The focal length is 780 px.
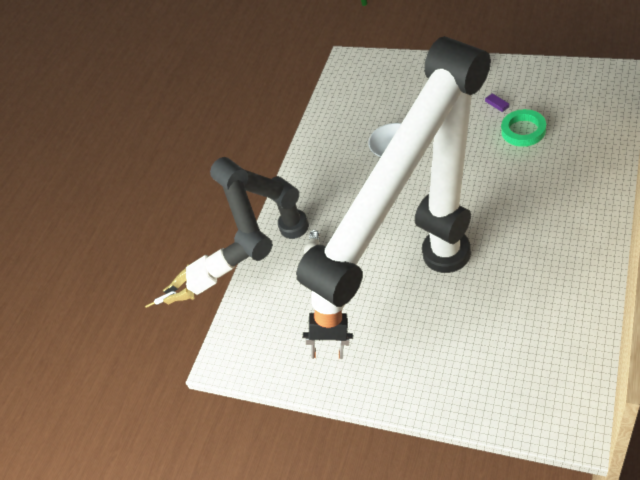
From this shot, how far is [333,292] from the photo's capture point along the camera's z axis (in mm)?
1413

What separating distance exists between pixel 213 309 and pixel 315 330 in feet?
4.26

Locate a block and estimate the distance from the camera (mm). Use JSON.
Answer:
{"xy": [497, 102], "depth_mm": 2098}

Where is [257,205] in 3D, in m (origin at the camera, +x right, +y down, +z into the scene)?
(-0.245, -0.135, 3.047)

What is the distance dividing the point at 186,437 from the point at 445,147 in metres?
1.41

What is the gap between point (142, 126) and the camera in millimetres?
3474

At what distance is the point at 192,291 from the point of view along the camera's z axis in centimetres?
173.5

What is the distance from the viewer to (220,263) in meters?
1.70

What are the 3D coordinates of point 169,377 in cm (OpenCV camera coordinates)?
(-51.1, 46.7, 264.0)

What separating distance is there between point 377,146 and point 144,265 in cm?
125.2

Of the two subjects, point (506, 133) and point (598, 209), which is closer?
point (598, 209)

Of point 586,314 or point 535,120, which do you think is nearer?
point 586,314

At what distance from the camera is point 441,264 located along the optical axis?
1.79 metres

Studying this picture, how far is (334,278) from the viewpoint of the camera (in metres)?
1.41

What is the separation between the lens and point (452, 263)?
1783 millimetres

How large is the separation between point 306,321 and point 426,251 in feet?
1.06

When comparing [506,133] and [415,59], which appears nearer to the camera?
[506,133]

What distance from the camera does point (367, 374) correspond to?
1.69m
